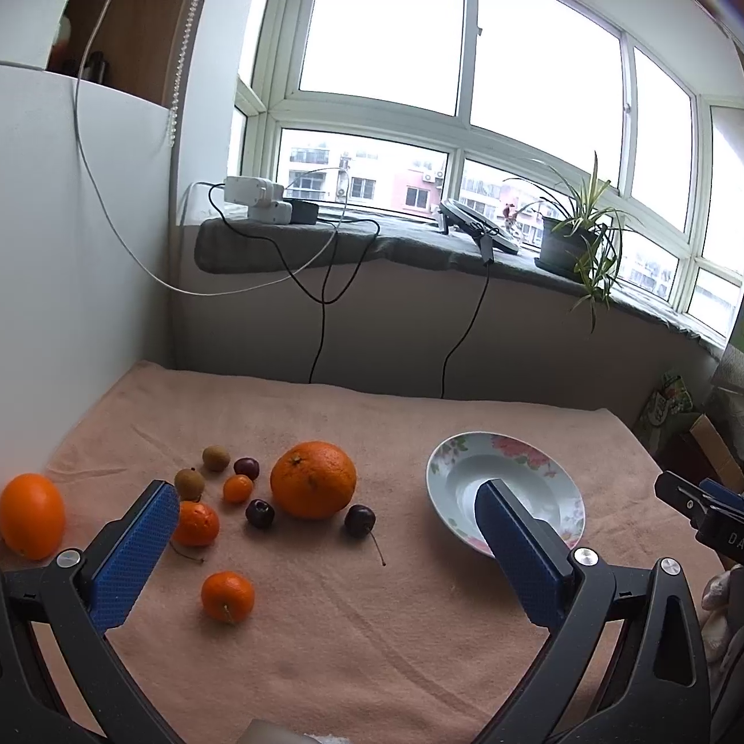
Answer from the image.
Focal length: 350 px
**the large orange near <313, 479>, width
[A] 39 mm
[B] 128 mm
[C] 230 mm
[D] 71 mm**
D

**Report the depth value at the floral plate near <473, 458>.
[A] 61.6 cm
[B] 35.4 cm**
B

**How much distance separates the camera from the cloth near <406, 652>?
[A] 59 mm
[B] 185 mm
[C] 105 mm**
B

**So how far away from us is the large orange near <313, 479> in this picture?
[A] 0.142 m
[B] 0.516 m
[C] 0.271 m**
C

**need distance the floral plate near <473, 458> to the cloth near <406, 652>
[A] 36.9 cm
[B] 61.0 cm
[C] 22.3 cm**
C

